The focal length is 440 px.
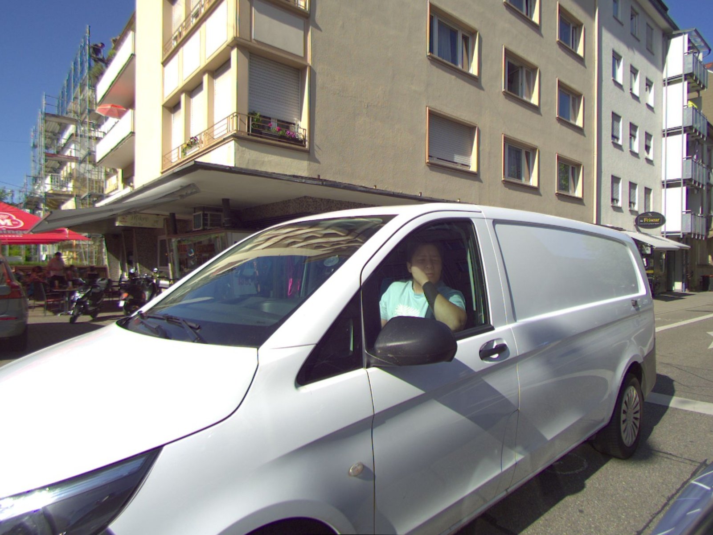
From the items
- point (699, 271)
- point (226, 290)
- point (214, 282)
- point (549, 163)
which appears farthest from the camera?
point (699, 271)

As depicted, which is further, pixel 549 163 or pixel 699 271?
pixel 699 271

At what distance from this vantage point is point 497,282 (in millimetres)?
2405

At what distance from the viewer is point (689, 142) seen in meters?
27.6

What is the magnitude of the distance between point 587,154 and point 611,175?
103 inches

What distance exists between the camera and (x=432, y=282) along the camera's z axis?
236cm

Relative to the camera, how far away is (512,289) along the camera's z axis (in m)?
2.51

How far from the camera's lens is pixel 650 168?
75.8 feet

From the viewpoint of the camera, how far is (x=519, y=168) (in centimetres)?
1555

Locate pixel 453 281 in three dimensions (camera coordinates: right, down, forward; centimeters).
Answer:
(56, 8, 259)

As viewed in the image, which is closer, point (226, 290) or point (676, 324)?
point (226, 290)

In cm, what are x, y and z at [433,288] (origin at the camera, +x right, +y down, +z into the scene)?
(43, 11, 249)

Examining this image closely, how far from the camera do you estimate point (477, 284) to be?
2.44m

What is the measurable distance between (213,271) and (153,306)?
38 centimetres

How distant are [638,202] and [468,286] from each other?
24206mm

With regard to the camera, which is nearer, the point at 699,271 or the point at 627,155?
the point at 627,155

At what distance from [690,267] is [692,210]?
11.9 ft

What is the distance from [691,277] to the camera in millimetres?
27921

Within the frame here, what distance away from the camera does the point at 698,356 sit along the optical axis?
7649 millimetres

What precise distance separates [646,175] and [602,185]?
5620 millimetres

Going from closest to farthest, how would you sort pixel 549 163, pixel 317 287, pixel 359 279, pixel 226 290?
pixel 226 290 → pixel 359 279 → pixel 317 287 → pixel 549 163

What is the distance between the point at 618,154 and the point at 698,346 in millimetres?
14350

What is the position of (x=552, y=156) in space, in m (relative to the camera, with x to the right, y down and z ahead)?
(7.09, -3.89, 16.13)
